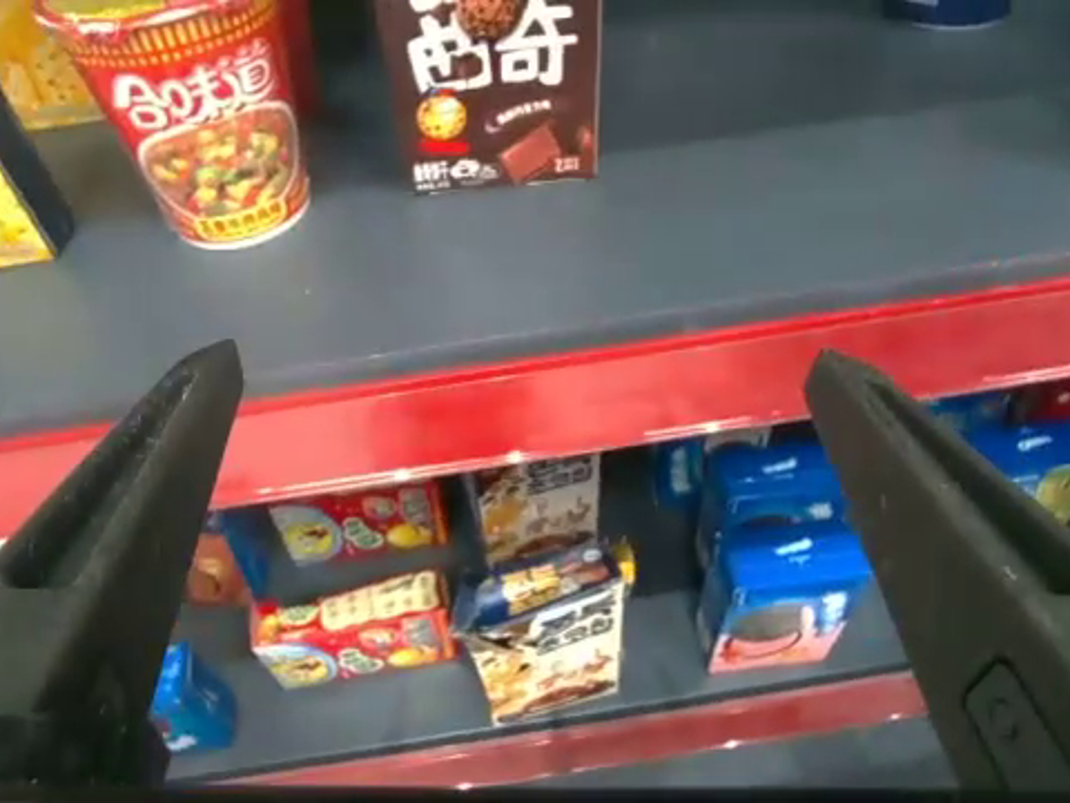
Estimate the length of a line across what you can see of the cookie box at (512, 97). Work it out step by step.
True span ≈ 8.8 cm
Endpoints: (395, 97), (598, 97)
Span in the image = 598 - 395 = 203 px
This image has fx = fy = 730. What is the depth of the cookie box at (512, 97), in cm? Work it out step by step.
Distance from the camera = focal length * true span / span in the image = 730 * 8.8 / 203 = 31.6 cm
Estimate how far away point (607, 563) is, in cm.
49.0
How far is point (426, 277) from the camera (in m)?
0.306
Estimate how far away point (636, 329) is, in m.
0.278
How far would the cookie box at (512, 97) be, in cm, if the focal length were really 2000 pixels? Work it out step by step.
Distance from the camera = focal length * true span / span in the image = 2000 * 8.8 / 203 = 86.7 cm
